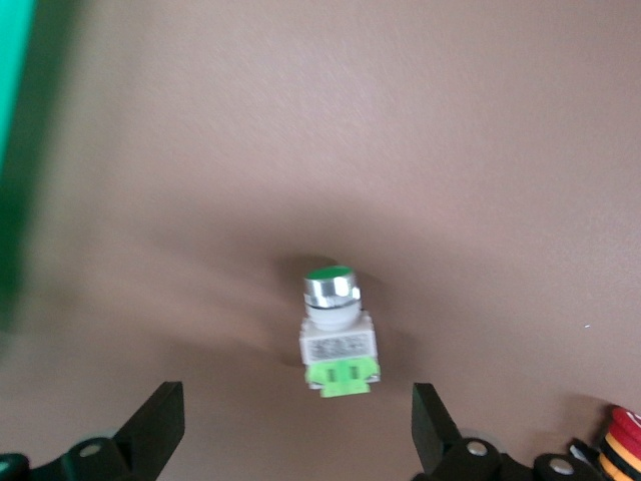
Give me the range from the camera to the surface at column 242, row 420. Answer: 23.3 cm.
So how far is the surface at column 163, row 243 from the surface at column 69, row 219? Answer: 5.2 cm.
So is the surface at column 69, row 219 further from the camera than 10 cm, would you say? Yes or no? Answer: Yes.
please estimate depth for the surface at column 275, row 47 Answer: 19.1 cm.
